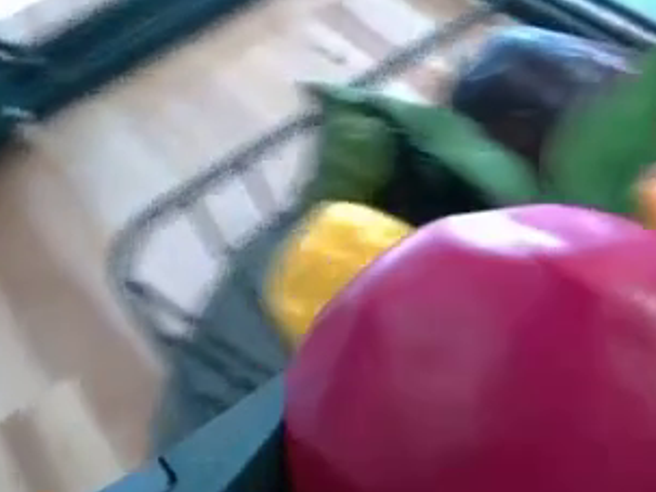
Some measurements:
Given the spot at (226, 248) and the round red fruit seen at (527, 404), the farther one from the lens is the spot at (226, 248).
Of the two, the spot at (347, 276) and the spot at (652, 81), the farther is the spot at (347, 276).
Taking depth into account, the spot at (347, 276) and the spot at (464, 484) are 128 millimeters apart.
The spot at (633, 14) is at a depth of 445 millimeters.
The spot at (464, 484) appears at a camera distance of 72 millimeters.
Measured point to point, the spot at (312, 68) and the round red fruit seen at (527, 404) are 466 millimeters apart.
